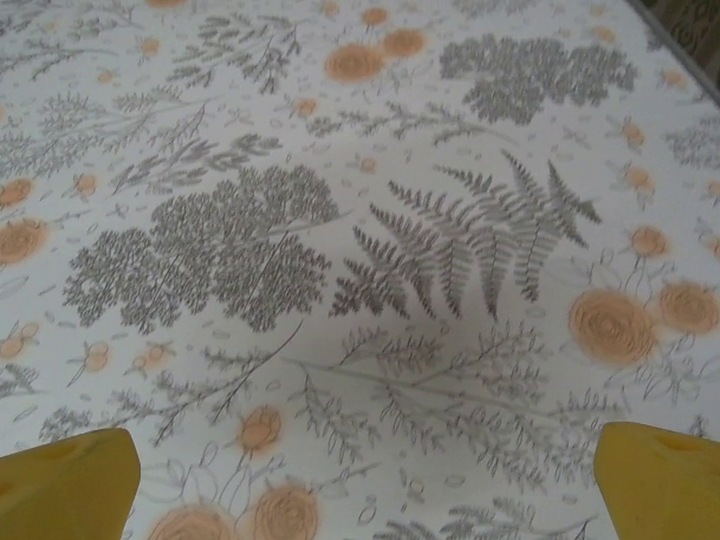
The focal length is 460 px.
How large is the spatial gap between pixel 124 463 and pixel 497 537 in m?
0.155

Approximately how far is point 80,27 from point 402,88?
0.867ft

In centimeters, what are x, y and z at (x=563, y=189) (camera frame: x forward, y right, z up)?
(26.4, 11.7, 4.6)

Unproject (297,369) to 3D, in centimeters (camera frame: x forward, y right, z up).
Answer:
(22.2, -3.0, -4.8)

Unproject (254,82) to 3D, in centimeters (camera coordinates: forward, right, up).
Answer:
(32.2, -7.3, 13.1)

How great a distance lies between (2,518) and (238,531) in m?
0.150

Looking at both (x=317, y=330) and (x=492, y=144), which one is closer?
(x=317, y=330)

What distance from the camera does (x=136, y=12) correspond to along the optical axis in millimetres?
370

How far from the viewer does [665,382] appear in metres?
0.209

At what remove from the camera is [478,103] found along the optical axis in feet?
0.988

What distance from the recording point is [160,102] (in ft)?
1.041

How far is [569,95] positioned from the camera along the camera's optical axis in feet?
0.985

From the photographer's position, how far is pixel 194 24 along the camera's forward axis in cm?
35.8

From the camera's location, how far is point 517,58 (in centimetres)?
32.0

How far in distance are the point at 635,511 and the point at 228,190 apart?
9.85 inches

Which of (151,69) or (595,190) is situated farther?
(151,69)

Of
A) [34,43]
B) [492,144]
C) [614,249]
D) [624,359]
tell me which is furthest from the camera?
[34,43]

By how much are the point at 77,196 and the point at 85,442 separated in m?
0.245

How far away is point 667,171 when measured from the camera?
0.266m

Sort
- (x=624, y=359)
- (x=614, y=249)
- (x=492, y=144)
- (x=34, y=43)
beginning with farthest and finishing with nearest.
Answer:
(x=34, y=43), (x=492, y=144), (x=614, y=249), (x=624, y=359)

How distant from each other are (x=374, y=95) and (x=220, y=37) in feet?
0.444

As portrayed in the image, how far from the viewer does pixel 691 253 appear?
24.0cm

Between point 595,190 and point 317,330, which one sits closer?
point 317,330
